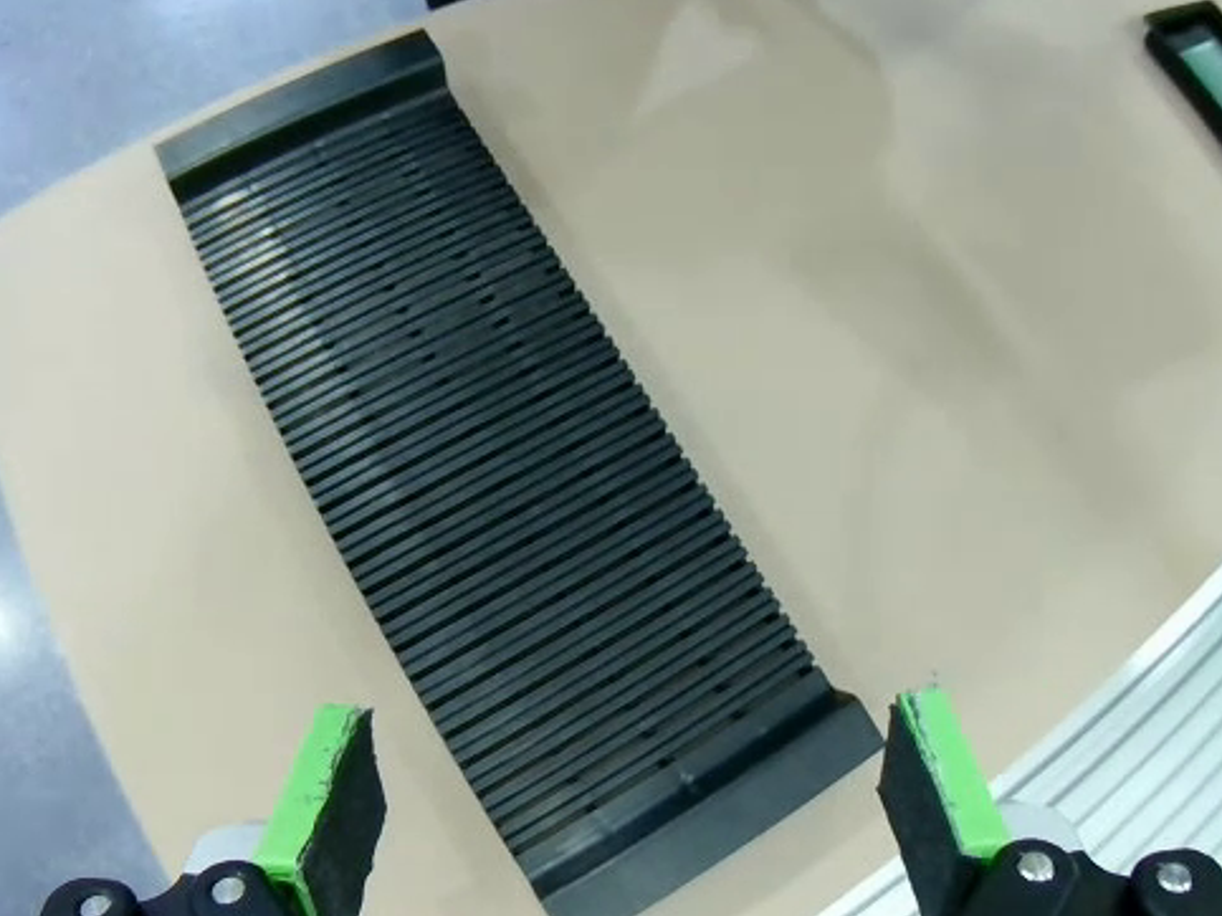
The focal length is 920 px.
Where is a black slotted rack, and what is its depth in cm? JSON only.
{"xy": [623, 692], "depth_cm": 43.2}
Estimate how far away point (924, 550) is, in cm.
50.5
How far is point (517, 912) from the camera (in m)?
0.413
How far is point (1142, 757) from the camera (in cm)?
64.2
